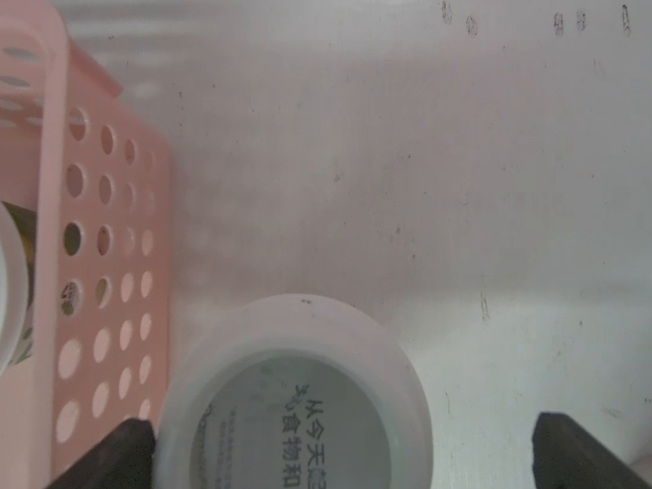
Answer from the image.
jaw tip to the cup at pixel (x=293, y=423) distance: 1cm
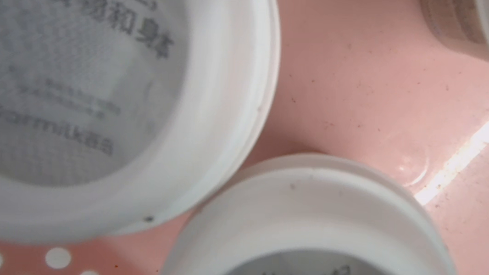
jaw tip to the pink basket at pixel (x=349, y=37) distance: 8cm
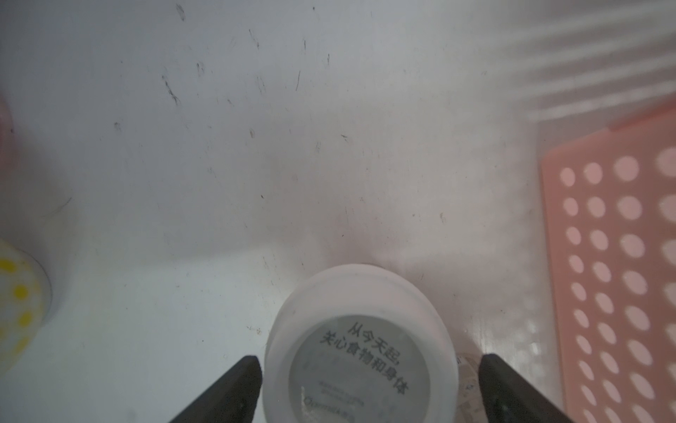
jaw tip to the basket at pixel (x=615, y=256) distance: 12cm
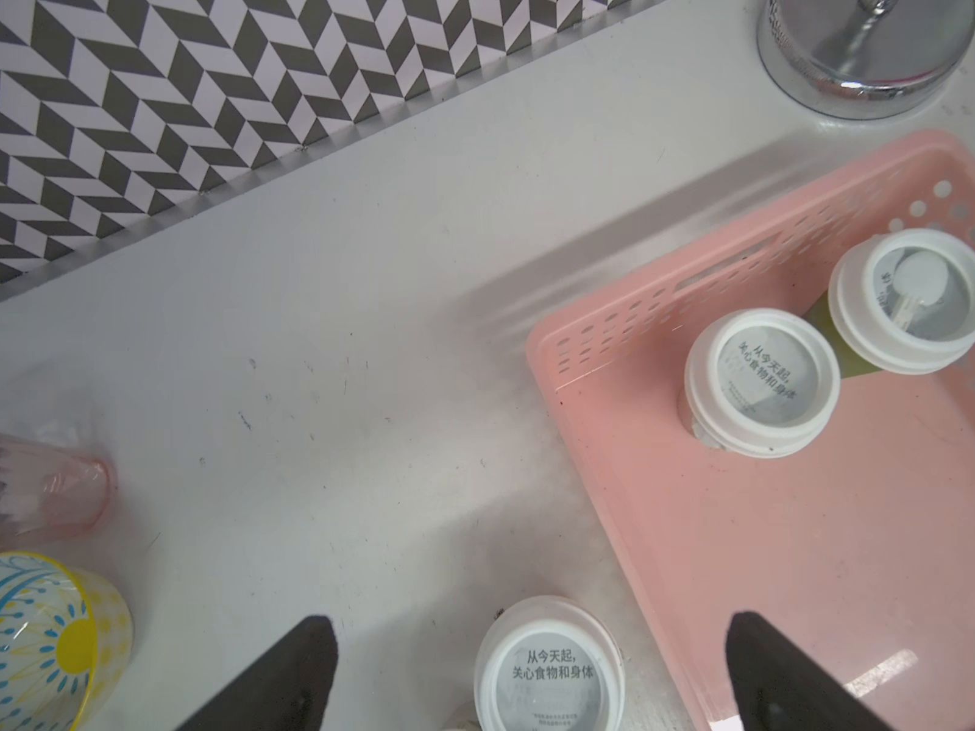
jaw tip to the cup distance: 13cm
